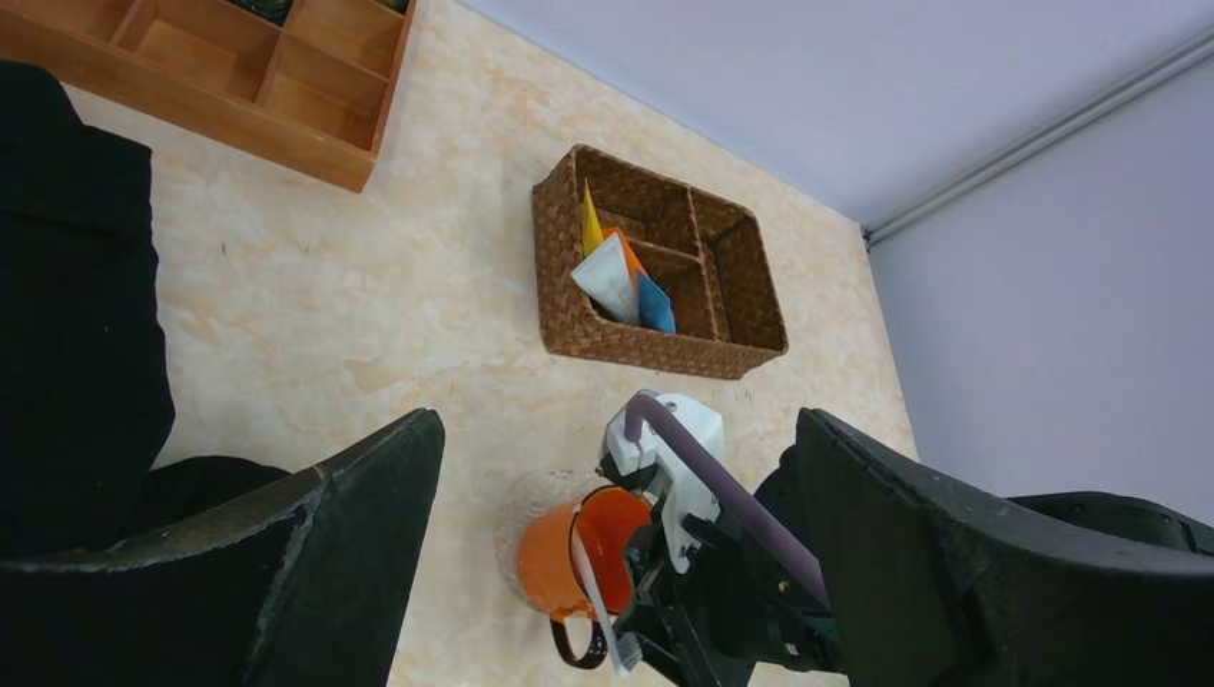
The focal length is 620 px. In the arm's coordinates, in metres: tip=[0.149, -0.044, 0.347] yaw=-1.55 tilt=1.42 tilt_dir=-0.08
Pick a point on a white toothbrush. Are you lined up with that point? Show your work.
White toothbrush: pixel (626, 650)
Going straight down, the gripper lands at: (314, 588)
Offset right in the image ≈ 0.158 m
Offset up in the image ≈ -0.035 m
Image right, in the arm's axes = (cos(yaw), sin(yaw)) = (cos(-1.55), sin(-1.55)) = (0.021, -1.000)
Image up, in the arm's axes = (-sin(yaw), cos(yaw)) = (1.000, 0.021)
Move = offset right * image right + offset up * image up = 0.158 * (0.021, -1.000) + (-0.035) * (1.000, 0.021) = (-0.032, -0.159) m
New position = tip + move = (0.149, -0.044) + (-0.032, -0.159) = (0.117, -0.203) m
Length of the move = sqrt((-0.032)^2 + (-0.159)^2) = 0.162 m
Lined up (within 0.02 m)? 0.162 >= 0.02, so no
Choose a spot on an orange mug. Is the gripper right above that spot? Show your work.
Orange mug: pixel (604, 514)
Going straight down, the gripper lands at: (314, 588)
Offset right in the image ≈ 0.188 m
Offset up in the image ≈ 0.065 m
Image right, in the arm's axes = (cos(yaw), sin(yaw)) = (cos(-1.55), sin(-1.55)) = (0.021, -1.000)
Image up, in the arm's axes = (-sin(yaw), cos(yaw)) = (1.000, 0.021)
Move = offset right * image right + offset up * image up = 0.188 * (0.021, -1.000) + 0.065 * (1.000, 0.021) = (0.069, -0.187) m
New position = tip + move = (0.149, -0.044) + (0.069, -0.187) = (0.218, -0.231) m
Length of the move = sqrt(0.069^2 + (-0.187)^2) = 0.199 m
Lined up (within 0.02 m)? 0.199 >= 0.02, so no
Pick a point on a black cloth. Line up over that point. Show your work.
Black cloth: pixel (86, 408)
Going straight down, the gripper lands at: (314, 588)
Offset right in the image ≈ -0.142 m
Offset up in the image ≈ 0.073 m
Image right, in the arm's axes = (cos(yaw), sin(yaw)) = (cos(-1.55), sin(-1.55)) = (0.021, -1.000)
Image up, in the arm's axes = (-sin(yaw), cos(yaw)) = (1.000, 0.021)
Move = offset right * image right + offset up * image up = -0.142 * (0.021, -1.000) + 0.073 * (1.000, 0.021) = (0.070, 0.144) m
New position = tip + move = (0.149, -0.044) + (0.070, 0.144) = (0.219, 0.100) m
Length of the move = sqrt(0.070^2 + 0.144^2) = 0.160 m
Lined up before the move (within 0.02 m)? 0.160 >= 0.02, so no
